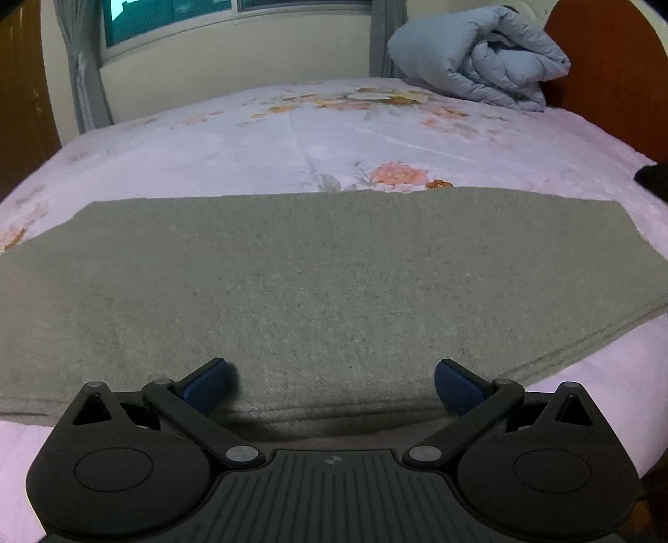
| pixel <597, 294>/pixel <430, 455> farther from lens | pixel <597, 294> |
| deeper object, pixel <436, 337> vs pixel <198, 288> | pixel <198, 288> |
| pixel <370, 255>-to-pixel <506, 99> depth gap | 51.4cm |
